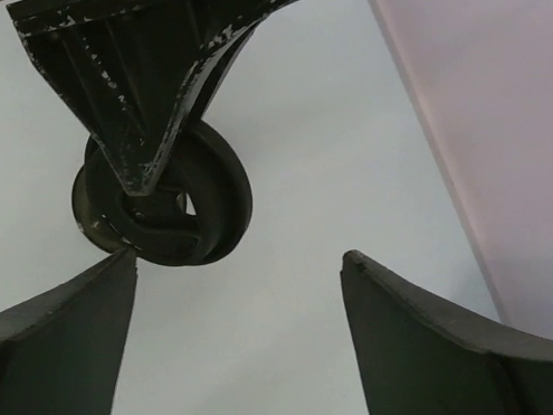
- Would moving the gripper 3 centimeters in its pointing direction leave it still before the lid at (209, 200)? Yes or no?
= Yes.
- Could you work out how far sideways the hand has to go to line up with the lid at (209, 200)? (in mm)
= left by 13
